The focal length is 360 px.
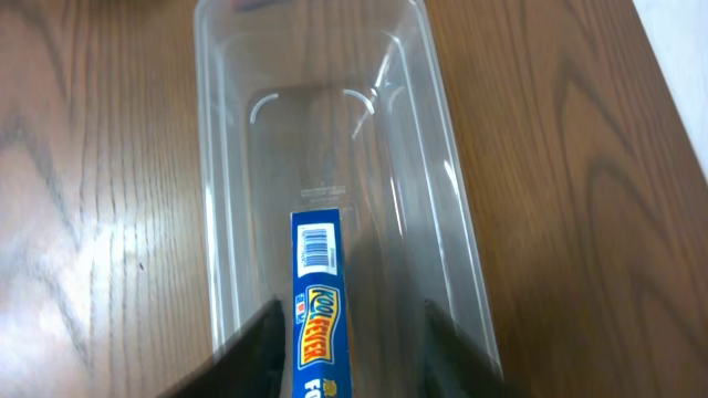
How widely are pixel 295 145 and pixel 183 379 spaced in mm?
186

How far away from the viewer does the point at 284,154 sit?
11.18 inches

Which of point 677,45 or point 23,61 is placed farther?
point 677,45

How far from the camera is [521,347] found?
27.8 centimetres

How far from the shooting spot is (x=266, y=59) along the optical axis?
29.8 cm

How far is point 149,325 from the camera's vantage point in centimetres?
24.8

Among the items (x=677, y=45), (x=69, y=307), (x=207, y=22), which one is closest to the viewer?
(x=207, y=22)

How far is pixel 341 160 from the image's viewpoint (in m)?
0.289

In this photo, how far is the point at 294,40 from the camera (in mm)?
305

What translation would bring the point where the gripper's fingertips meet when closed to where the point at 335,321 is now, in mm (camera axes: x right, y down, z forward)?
(-6, 14, 46)

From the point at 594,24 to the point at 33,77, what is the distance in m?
0.494

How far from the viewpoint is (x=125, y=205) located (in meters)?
0.262

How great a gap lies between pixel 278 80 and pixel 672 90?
1.224 feet

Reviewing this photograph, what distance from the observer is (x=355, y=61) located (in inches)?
12.13

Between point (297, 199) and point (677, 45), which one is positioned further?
point (677, 45)

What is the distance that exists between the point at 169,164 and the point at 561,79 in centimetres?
34.9

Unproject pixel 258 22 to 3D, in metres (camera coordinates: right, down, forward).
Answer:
(-0.079, -0.149, 0.304)

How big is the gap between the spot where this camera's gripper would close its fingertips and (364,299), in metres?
0.180

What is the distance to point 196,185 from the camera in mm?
271

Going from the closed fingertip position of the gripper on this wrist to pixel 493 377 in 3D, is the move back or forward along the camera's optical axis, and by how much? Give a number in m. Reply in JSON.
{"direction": "back", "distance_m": 0.036}

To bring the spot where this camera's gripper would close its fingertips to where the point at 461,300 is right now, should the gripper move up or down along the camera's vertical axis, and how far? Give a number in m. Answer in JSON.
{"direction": "down", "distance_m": 0.045}

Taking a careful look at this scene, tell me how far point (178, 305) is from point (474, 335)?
219mm

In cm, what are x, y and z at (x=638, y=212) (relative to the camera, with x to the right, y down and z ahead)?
(25.5, 1.4, 31.4)

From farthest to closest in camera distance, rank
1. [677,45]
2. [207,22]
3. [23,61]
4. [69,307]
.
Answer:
[677,45] → [23,61] → [69,307] → [207,22]

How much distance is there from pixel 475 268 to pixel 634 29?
29.8 cm

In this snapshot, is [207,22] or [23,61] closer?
[207,22]

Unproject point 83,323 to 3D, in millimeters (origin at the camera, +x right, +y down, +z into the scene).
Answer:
(-183, 86, 243)
